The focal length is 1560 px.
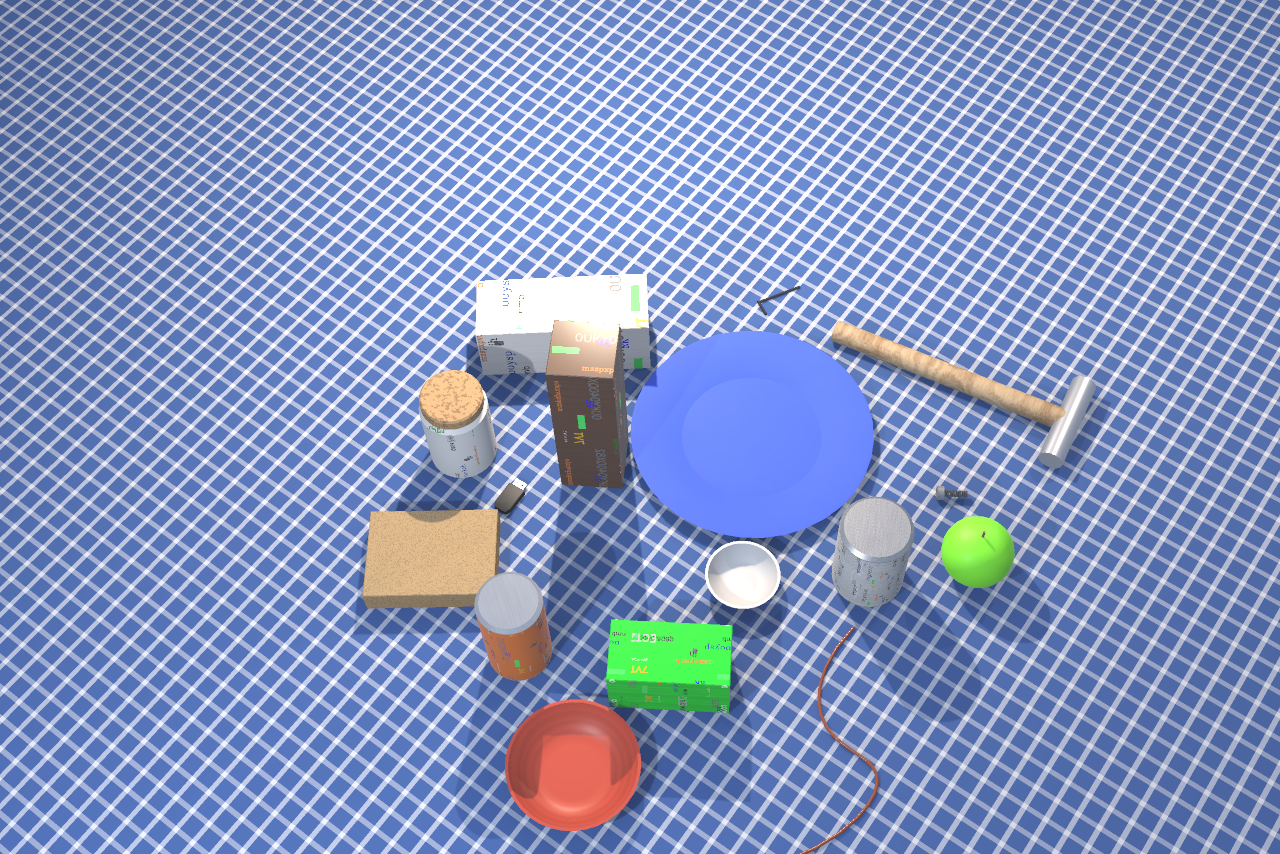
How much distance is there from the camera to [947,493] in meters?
1.67

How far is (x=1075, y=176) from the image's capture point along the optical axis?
1.91 m

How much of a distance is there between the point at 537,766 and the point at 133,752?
1.331 ft

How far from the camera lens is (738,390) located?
69.10 inches

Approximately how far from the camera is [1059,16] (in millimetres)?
2050

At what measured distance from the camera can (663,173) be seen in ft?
6.33

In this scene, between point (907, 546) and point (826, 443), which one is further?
point (826, 443)

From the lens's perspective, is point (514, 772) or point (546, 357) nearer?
point (514, 772)

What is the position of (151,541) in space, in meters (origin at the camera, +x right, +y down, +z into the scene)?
(-0.527, 0.123, 1.682)

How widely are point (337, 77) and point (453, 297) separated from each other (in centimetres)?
39.9

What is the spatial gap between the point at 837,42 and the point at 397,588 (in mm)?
943

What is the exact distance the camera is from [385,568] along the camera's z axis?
5.323ft

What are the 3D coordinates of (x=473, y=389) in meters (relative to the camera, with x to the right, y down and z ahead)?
(-0.174, -0.039, 1.634)

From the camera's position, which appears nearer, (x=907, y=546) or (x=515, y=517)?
(x=907, y=546)

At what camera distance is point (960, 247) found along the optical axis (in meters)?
1.86

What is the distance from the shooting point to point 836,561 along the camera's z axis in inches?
62.48

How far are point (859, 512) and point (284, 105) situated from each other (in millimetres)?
958
